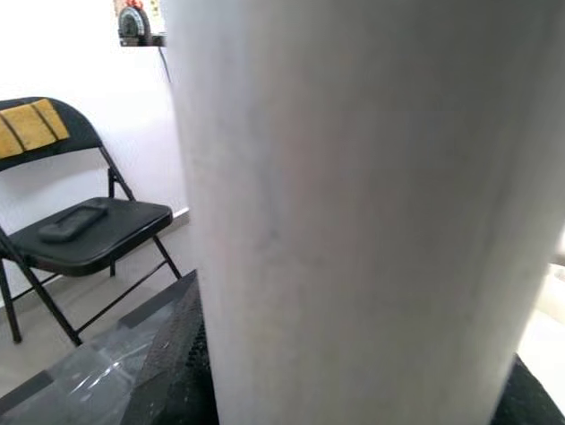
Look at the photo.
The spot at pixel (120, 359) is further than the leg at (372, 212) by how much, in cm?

17.5 cm.

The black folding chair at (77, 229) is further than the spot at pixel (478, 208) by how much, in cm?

82.7 cm.

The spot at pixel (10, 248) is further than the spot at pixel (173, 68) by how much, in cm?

78.7 cm.

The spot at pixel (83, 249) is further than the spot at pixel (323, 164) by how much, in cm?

79.0 cm.

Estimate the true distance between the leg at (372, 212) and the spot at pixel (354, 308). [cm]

1.5 cm.

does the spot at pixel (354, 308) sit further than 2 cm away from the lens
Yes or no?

Yes.

